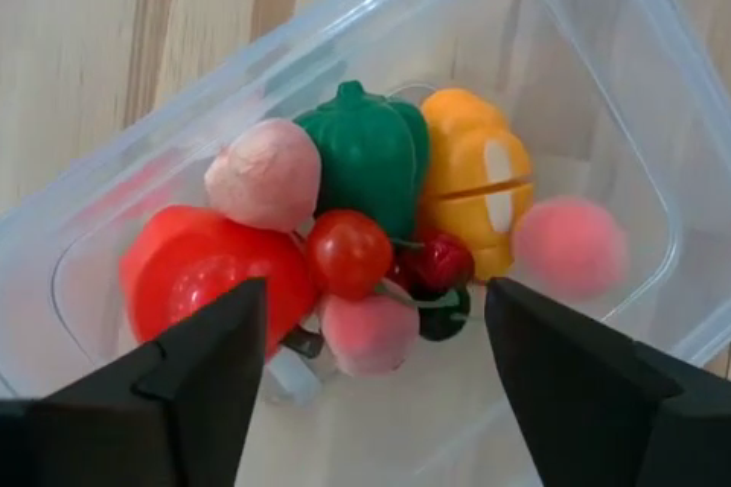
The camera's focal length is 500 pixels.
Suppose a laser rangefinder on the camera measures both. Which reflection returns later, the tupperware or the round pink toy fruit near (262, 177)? The tupperware.
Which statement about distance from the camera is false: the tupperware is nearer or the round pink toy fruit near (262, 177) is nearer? The tupperware is nearer.
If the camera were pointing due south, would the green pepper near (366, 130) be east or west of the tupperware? East.
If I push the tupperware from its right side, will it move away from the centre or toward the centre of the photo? Toward the centre.
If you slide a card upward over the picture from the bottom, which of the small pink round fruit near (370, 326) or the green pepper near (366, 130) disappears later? The green pepper.
